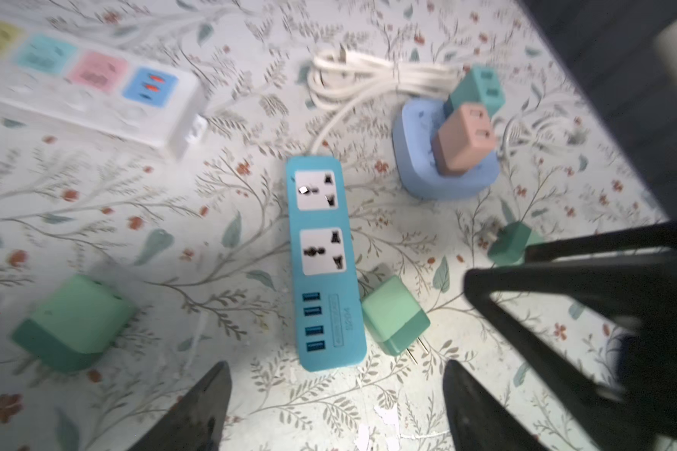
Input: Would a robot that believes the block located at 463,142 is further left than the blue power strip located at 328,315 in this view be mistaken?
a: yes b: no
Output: a
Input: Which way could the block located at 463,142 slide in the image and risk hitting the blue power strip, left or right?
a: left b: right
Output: a
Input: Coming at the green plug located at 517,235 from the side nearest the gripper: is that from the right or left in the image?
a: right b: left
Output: b
